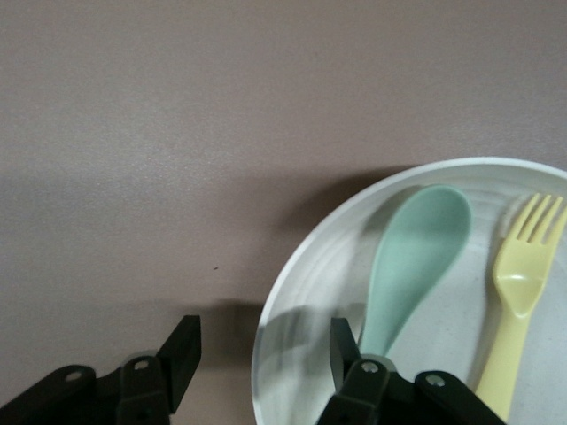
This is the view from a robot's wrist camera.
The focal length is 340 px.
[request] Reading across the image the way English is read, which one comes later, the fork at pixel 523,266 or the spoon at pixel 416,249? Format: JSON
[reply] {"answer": "the fork"}
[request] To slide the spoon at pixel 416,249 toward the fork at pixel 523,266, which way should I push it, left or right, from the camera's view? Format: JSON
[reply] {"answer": "right"}
